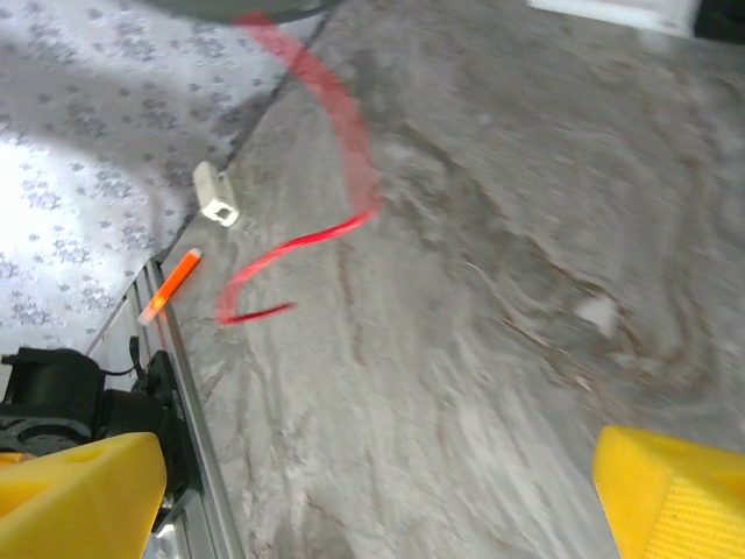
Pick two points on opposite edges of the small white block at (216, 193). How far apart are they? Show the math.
True span: about 4.6 cm
Edges: (198, 199), (232, 189)
Span in the image = sqrt((232 - 198)^2 + (199 - 189)^2) = 35 px
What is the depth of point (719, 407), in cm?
19.1
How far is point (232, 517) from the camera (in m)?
0.363
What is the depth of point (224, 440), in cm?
40.7
